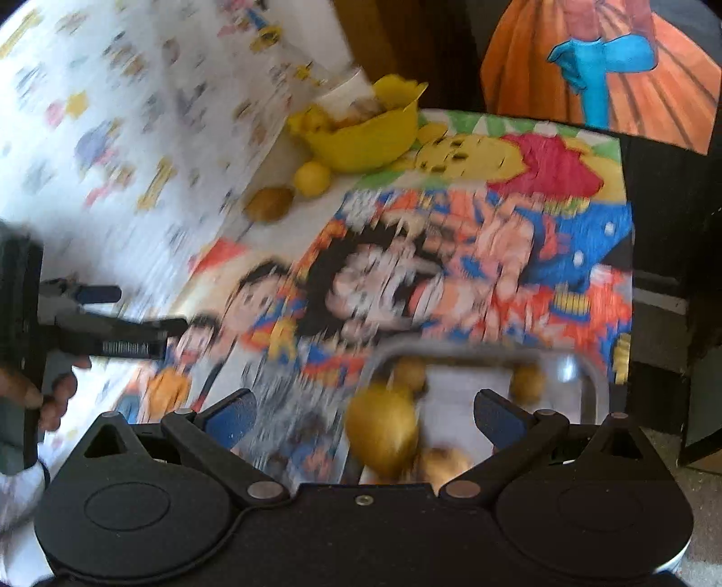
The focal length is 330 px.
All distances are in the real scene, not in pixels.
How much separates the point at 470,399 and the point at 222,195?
0.40m

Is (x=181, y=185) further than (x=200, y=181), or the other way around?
(x=200, y=181)

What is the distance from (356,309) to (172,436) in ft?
0.91

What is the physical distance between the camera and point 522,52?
50.3 centimetres

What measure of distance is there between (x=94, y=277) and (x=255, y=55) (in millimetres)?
375

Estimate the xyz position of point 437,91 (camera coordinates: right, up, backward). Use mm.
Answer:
(168, 505, -648)

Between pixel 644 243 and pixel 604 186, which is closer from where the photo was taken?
pixel 604 186

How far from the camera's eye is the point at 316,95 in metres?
0.41

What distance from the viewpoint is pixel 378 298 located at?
0.34 meters

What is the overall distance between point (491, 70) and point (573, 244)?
1.838 feet

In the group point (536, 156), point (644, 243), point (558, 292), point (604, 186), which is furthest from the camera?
point (644, 243)

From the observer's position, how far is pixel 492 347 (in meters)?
0.26

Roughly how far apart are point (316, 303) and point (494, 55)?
66.9 centimetres

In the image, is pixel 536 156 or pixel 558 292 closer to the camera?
pixel 558 292

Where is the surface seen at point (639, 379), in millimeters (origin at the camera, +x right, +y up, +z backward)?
(779, -196, -709)

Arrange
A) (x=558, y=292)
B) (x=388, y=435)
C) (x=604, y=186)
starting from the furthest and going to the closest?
1. (x=604, y=186)
2. (x=558, y=292)
3. (x=388, y=435)

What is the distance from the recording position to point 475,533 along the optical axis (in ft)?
0.14

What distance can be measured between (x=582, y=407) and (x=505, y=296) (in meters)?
0.13

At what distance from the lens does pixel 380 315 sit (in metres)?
0.33

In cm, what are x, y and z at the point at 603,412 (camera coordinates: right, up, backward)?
(17.5, -7.5, -19.4)

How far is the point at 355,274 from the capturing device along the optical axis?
0.37 metres

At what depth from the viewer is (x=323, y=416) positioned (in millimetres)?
283

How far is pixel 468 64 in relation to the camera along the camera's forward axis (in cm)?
59.2
